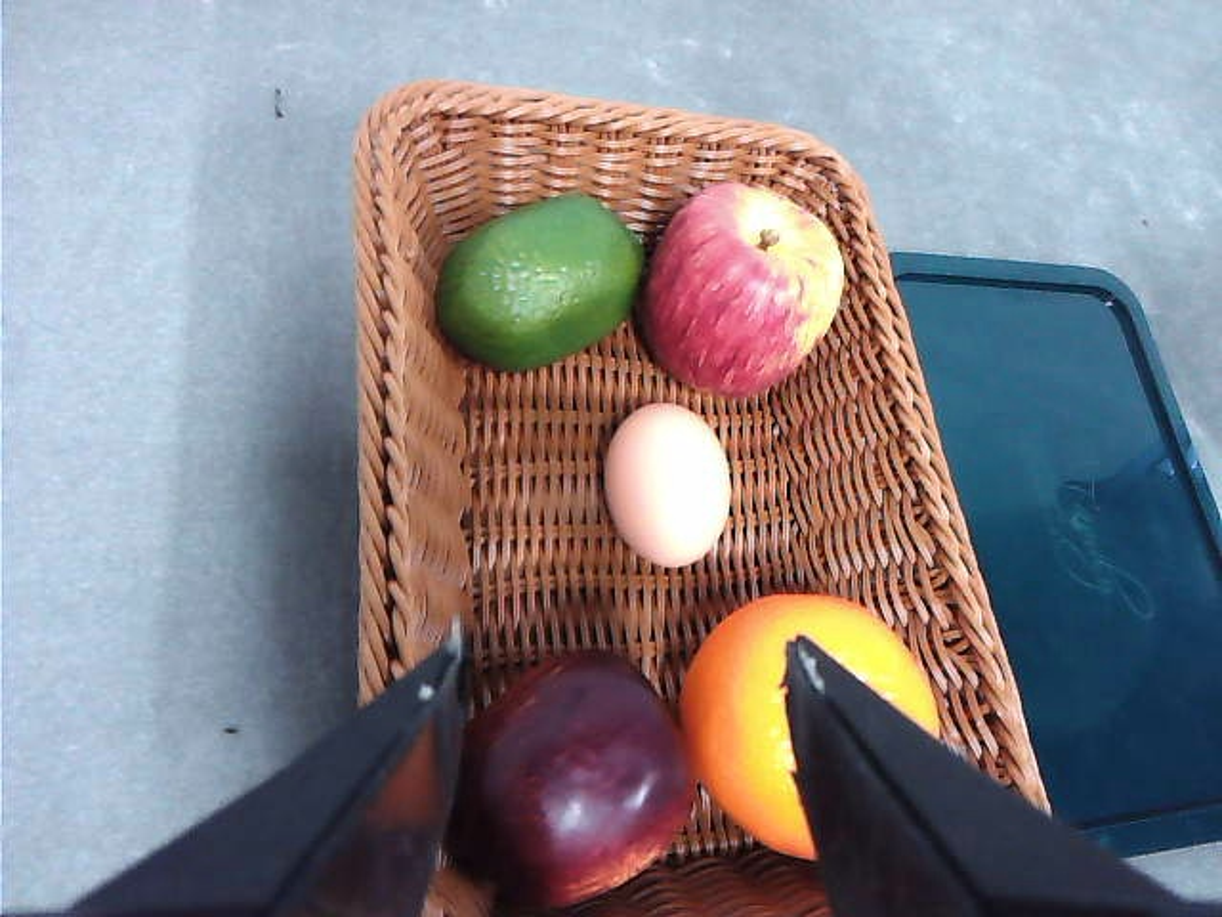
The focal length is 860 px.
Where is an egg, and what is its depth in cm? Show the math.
Pixel: (665, 484)
Opposite edges: (667, 404), (667, 568)
Span in the image = 568 - 404 = 164 px
Actual span ≈ 5.8 cm
Depth = focal length * actual span / span in the image = 860 * 5.8 / 164 = 30.4 cm
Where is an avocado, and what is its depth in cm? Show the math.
Pixel: (539, 279)
Opposite edges: (440, 326), (640, 240)
Span in the image = sqrt((640 - 440)^2 + (326 - 240)^2) = 218 px
Actual span ≈ 7.8 cm
Depth = focal length * actual span / span in the image = 860 * 7.8 / 218 = 30.8 cm
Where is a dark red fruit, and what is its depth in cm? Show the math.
Pixel: (571, 770)
Opposite edges: (471, 875), (662, 699)
Span in the image = sqrt((662 - 471)^2 + (875 - 699)^2) = 260 px
Actual span ≈ 6.8 cm
Depth = focal length * actual span / span in the image = 860 * 6.8 / 260 = 22.5 cm
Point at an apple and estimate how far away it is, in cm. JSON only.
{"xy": [739, 289], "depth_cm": 29.5}
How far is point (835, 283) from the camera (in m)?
0.310
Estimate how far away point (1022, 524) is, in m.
0.384
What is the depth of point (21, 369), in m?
0.295
